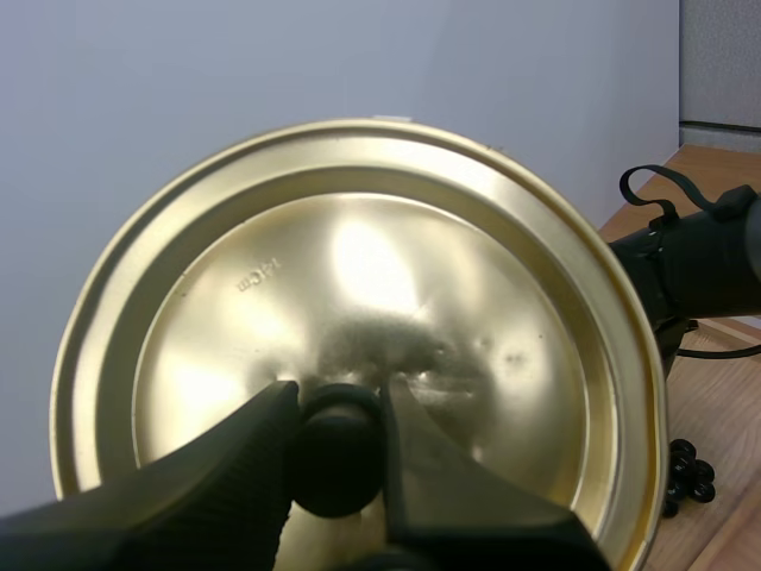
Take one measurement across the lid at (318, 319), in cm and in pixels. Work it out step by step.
Physical span ≈ 16.2 cm
Edges: (83, 289), (659, 364)
Span in pixels = √((659 - 83)² + (364 - 289)²) = 581 px
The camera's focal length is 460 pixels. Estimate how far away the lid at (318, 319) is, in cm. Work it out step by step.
Depth = focal length × physical span / span in pixels = 460 × 16.2 / 581 = 12.8 cm
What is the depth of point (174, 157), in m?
0.313
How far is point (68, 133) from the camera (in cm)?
27.5
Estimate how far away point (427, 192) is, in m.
0.130
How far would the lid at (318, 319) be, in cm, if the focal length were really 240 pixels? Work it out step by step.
Depth = focal length × physical span / span in pixels = 240 × 16.2 / 581 = 6.7 cm
